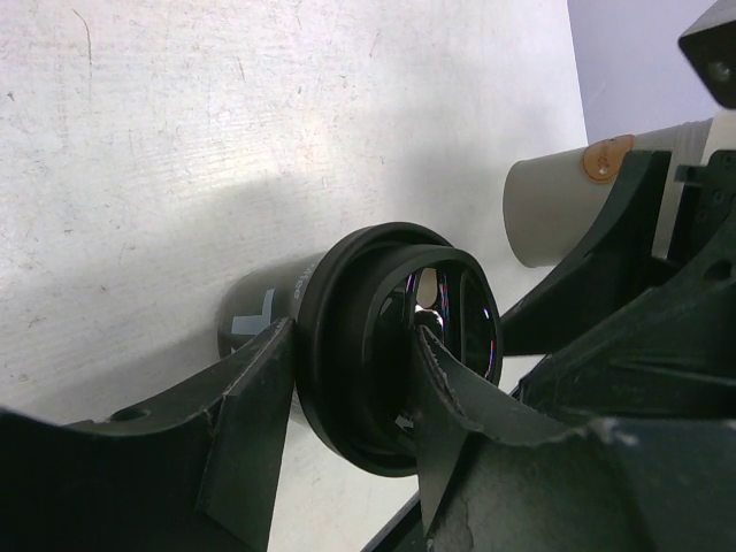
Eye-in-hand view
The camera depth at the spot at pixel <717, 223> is 17.9 cm.
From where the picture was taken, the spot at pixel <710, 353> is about 16.1 cm away.
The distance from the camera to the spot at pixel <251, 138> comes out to 22.6 cm.
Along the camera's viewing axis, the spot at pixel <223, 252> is 21.4 cm out.
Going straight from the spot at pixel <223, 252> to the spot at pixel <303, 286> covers 7.9 cm.
